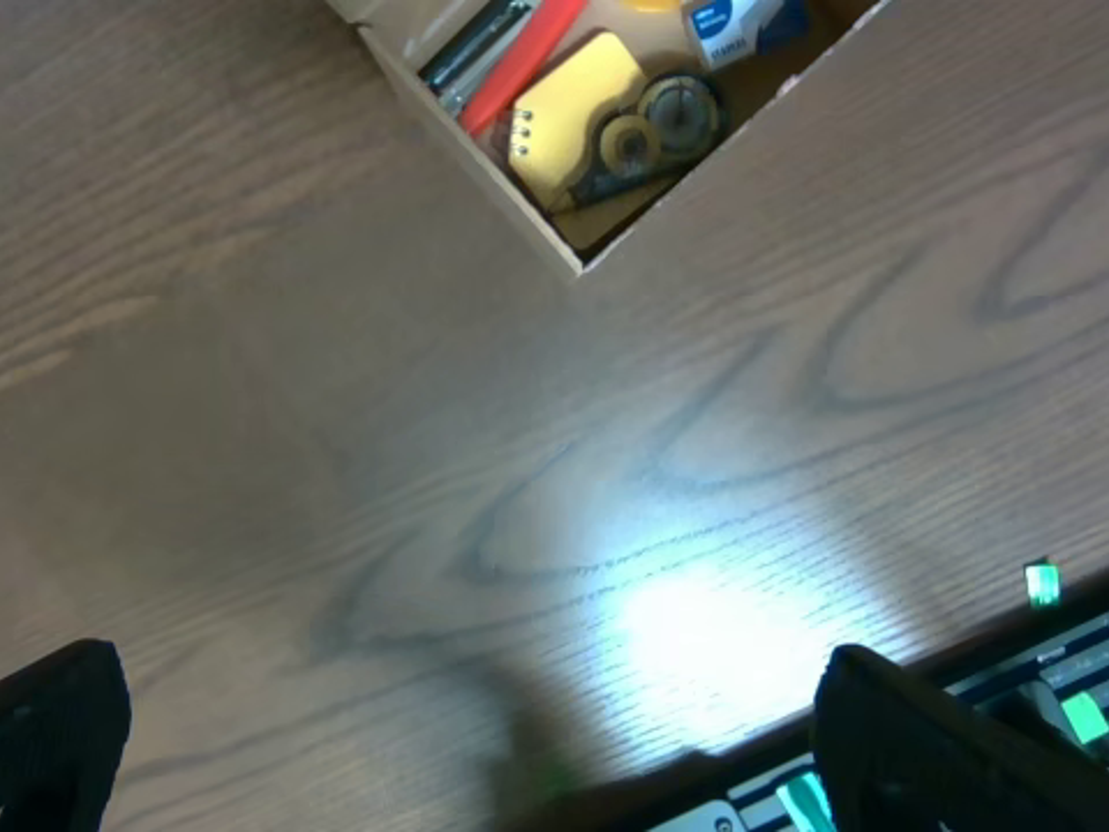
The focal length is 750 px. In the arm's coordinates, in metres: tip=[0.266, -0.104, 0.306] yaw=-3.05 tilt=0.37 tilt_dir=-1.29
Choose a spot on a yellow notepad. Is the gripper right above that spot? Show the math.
Yellow notepad: pixel (592, 84)
Where the gripper would land: (503, 427)
Offset right in the image ≈ 0.041 m
Offset up in the image ≈ 0.174 m
Image right, in the arm's axes = (cos(yaw), sin(yaw)) = (cos(-3.05), sin(-3.05)) = (-0.996, -0.091)
Image up, in the arm's axes = (-sin(yaw), cos(yaw)) = (0.091, -0.996)
Move = offset right × image right + offset up × image up = 0.041 × (-0.996, -0.091) + 0.174 × (0.091, -0.996) = (-0.025, -0.177) m
Target = tip + move = (0.266, -0.104) + (-0.025, -0.177) = (0.241, -0.281) m
Distance to move = √((-0.025)² + (-0.177)²) = 0.179 m
Lined up (within 0.02 m)? 0.179 ≥ 0.02, so no
